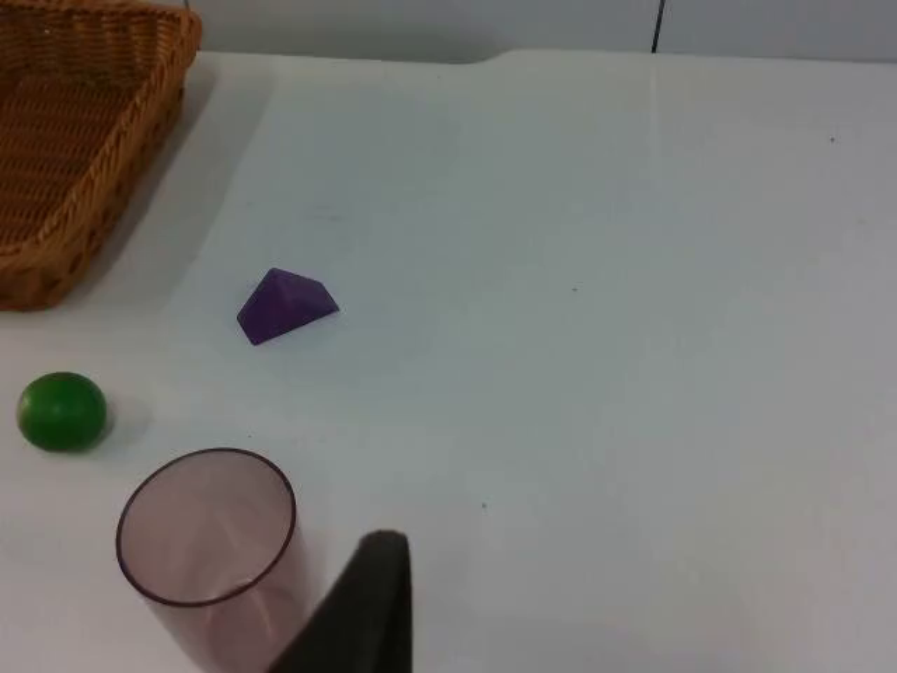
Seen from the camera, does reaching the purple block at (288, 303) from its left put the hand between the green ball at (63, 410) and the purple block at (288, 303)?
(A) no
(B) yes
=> B
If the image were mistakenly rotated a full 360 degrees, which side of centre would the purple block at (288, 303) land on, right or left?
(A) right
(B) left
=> B
